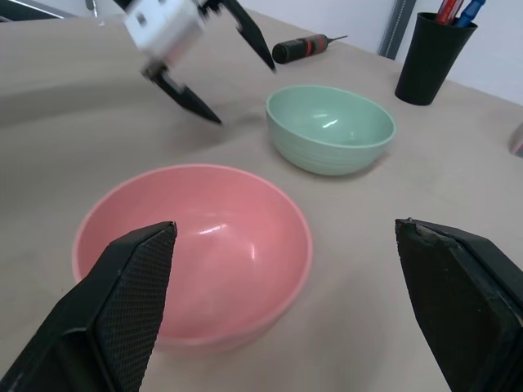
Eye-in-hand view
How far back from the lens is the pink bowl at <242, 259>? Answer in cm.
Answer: Somewhere near 24.4 cm.
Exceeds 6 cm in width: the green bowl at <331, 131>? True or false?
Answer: true
